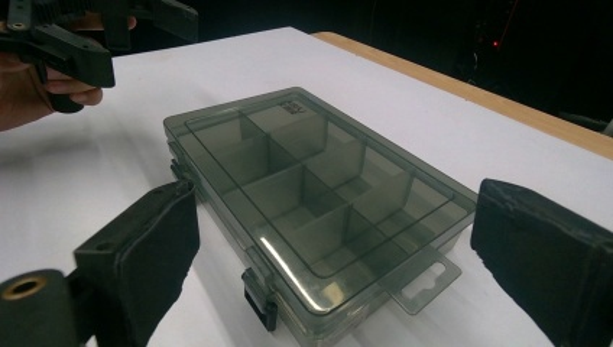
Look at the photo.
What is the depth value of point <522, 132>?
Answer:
Its depth is about 342 millimeters.
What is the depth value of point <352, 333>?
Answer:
Its depth is about 173 millimeters.
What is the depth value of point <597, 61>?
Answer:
Its depth is about 1490 millimeters.
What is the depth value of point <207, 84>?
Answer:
Its depth is about 417 millimeters.
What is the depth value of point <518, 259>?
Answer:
Its depth is about 76 millimeters.
